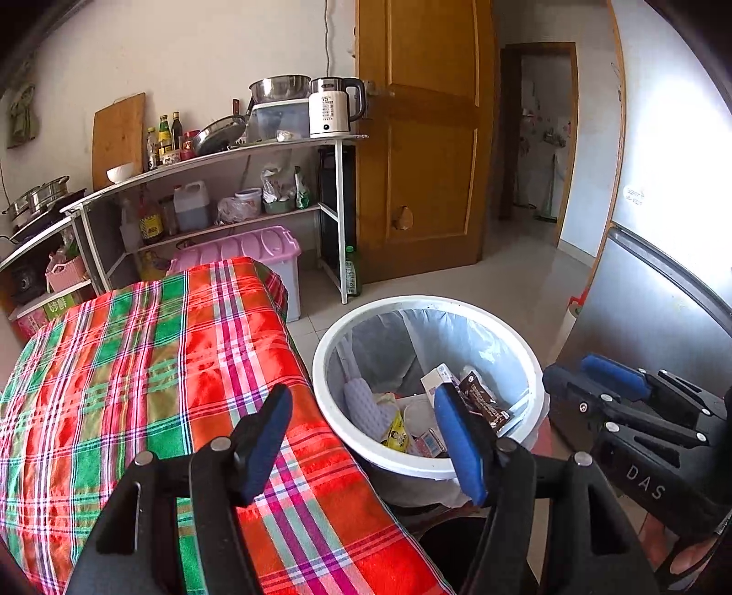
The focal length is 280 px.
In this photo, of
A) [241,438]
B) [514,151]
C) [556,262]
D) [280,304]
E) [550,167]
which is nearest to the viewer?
[241,438]

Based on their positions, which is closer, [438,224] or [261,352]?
[261,352]

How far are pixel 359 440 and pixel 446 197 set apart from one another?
137.1 cm

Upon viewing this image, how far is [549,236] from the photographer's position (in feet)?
7.530

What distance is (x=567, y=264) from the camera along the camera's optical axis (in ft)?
5.826

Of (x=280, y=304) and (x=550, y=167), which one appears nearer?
(x=280, y=304)

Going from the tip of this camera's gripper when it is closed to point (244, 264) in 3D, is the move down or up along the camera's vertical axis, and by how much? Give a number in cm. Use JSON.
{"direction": "up", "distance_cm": 12.5}

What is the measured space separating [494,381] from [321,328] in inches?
34.54

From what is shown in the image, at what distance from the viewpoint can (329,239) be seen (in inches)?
54.08

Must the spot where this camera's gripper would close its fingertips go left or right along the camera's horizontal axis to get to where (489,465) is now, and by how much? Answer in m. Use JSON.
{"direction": "right", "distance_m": 0.037}

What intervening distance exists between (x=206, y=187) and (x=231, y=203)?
0.200m

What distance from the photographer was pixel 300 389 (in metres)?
0.252

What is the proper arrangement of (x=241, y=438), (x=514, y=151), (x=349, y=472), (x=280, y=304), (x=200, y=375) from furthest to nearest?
1. (x=514, y=151)
2. (x=280, y=304)
3. (x=200, y=375)
4. (x=349, y=472)
5. (x=241, y=438)

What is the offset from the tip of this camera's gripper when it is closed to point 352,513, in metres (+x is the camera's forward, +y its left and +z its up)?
(0.030, 0.006, -0.102)

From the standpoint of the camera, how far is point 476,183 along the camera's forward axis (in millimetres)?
1310

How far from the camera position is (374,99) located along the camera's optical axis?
91.3 centimetres

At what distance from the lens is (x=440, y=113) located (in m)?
1.027

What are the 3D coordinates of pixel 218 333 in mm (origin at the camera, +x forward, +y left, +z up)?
(315, 176, -23)

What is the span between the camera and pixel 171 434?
198 millimetres

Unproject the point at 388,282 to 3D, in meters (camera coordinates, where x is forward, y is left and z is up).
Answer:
(1.434, -0.134, 0.166)

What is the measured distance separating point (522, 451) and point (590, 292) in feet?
2.288

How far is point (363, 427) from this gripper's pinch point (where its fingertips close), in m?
0.171

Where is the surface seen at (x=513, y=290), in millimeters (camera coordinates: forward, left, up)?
(1399, -840, 137)

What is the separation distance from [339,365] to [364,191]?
102.6 cm

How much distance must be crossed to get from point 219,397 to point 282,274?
0.808 m

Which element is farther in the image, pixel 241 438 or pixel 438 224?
pixel 438 224

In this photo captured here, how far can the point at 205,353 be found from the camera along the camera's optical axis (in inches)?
11.17
